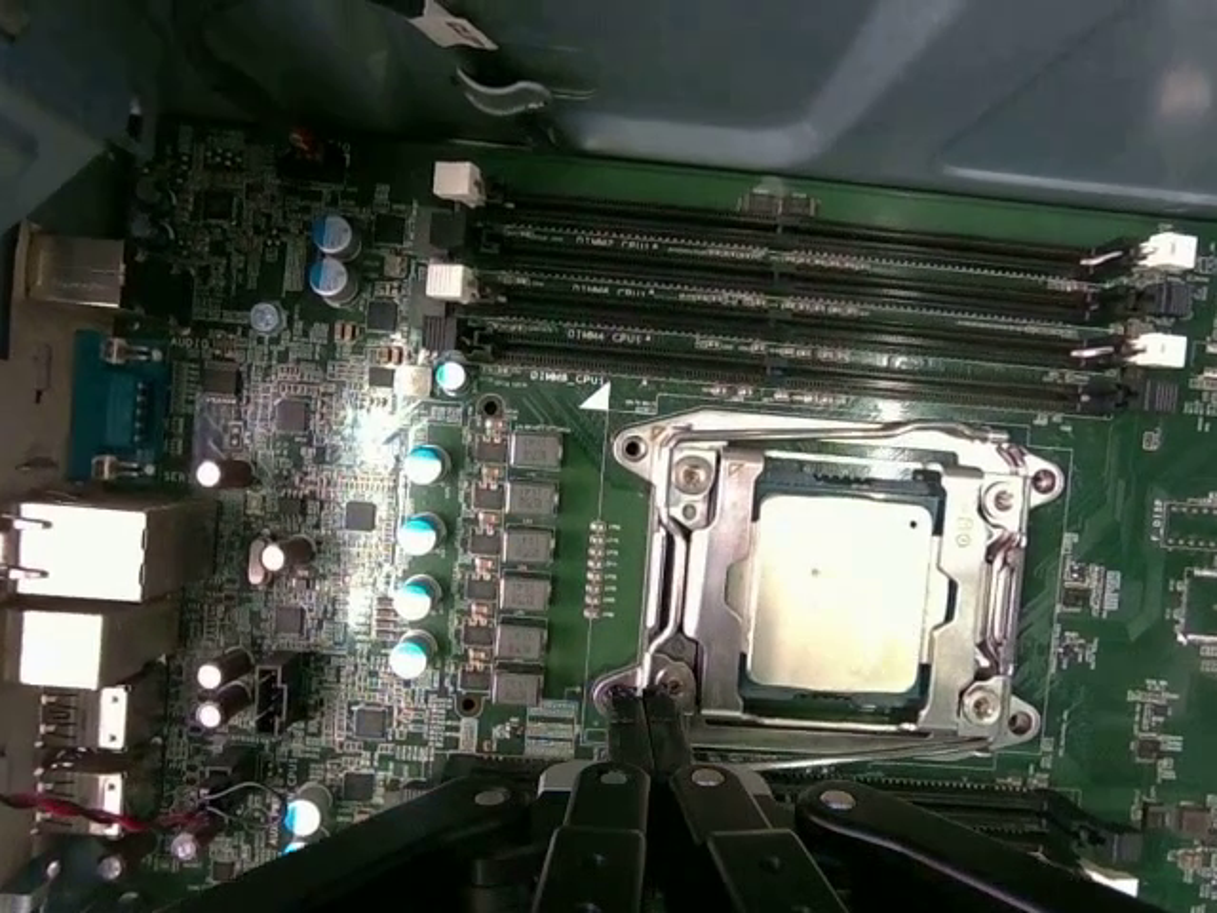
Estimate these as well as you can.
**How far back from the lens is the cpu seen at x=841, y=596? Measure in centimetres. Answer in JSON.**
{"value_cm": 16.5}

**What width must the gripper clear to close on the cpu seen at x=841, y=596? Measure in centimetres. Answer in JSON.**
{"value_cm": 3.9}

